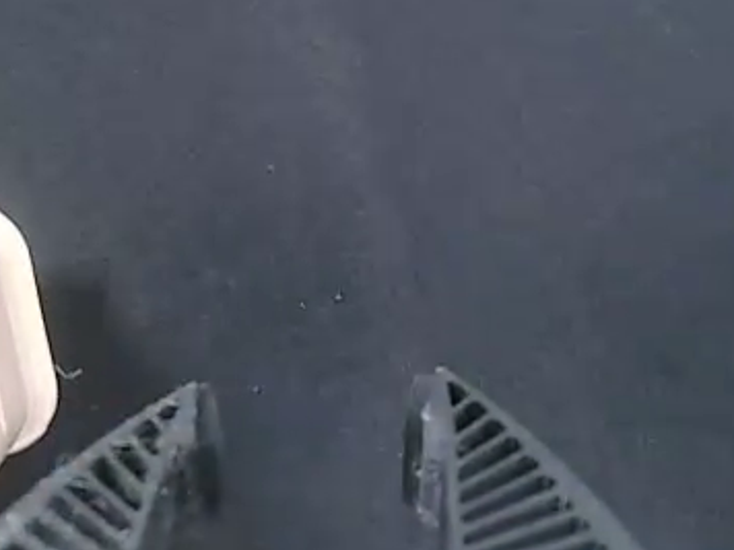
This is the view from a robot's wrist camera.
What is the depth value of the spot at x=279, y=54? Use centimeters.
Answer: Maybe 30.8 cm.
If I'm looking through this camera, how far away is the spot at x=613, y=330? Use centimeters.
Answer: About 27.5 cm from the camera.
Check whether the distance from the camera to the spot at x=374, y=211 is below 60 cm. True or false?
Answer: true
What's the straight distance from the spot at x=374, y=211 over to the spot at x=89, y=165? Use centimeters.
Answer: Roughly 9.2 cm in a straight line.
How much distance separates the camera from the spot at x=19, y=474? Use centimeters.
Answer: The camera is 25.9 cm from the spot at x=19, y=474.
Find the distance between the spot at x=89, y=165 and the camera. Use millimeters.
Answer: That's 295 mm.
